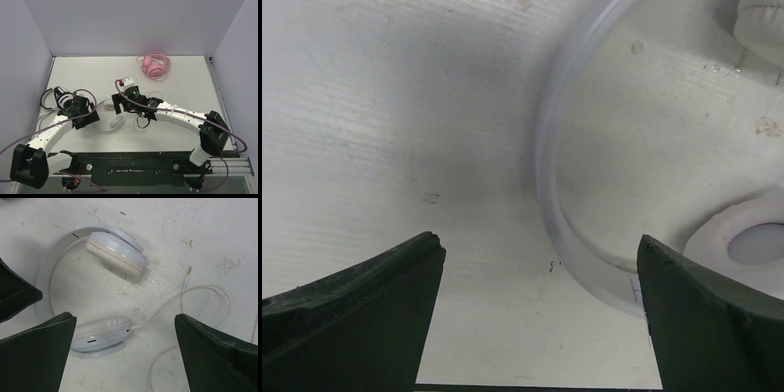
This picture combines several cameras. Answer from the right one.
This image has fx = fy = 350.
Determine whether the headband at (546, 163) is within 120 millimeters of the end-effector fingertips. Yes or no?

yes

